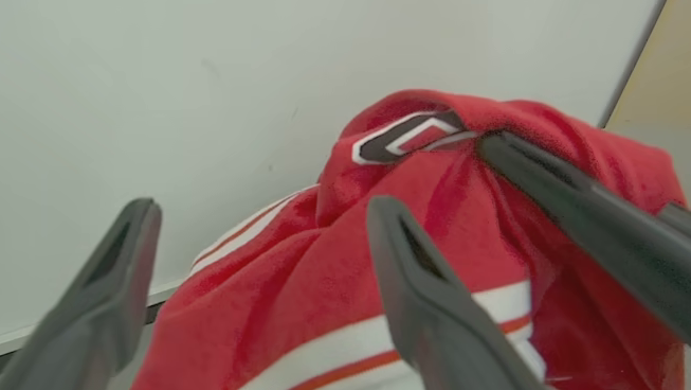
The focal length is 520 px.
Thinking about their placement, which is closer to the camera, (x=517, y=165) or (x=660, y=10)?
(x=517, y=165)

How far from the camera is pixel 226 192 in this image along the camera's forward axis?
808mm

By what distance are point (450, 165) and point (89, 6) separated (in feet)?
1.674

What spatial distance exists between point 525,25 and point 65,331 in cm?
123.4

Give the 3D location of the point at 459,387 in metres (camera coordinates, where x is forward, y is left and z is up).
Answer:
(0.074, -0.015, -0.026)

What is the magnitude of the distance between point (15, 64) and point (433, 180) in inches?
20.41

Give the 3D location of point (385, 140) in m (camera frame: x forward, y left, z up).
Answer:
(0.170, -0.012, 0.018)

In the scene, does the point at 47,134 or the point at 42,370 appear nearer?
the point at 42,370

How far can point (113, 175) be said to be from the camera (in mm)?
648

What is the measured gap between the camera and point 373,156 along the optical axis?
17.1 centimetres

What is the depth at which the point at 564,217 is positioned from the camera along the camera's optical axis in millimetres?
159

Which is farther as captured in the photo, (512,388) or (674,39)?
(674,39)

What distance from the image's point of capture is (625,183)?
0.170m

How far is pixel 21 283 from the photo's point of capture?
62.8cm

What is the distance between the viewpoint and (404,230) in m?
0.100

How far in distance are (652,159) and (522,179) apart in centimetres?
4.0

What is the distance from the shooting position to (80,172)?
61.2 centimetres
